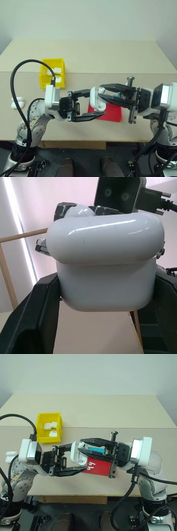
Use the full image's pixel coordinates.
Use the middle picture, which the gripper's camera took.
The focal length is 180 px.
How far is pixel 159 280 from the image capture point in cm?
8.7

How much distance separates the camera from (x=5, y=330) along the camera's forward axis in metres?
0.062

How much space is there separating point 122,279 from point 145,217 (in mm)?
30

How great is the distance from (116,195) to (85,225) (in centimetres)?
11.2

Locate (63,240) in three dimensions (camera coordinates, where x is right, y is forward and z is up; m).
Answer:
(-0.010, 0.075, 0.010)

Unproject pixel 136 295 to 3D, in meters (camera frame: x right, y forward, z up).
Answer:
(0.023, 0.088, -0.015)

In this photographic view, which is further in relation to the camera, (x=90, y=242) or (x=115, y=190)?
(x=115, y=190)

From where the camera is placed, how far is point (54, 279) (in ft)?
0.295

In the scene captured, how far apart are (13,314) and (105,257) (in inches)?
1.67

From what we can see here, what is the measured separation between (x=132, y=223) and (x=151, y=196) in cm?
12.3

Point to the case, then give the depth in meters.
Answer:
(106,264), 0.081 meters

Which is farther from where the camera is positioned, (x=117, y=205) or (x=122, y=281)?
(x=117, y=205)

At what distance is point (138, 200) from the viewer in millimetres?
173

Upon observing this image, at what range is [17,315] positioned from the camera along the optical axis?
64 mm

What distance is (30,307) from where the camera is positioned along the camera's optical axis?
6.7 centimetres

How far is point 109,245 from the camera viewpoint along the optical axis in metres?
0.074

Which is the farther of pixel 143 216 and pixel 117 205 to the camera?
pixel 117 205

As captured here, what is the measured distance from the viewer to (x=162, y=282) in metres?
0.084
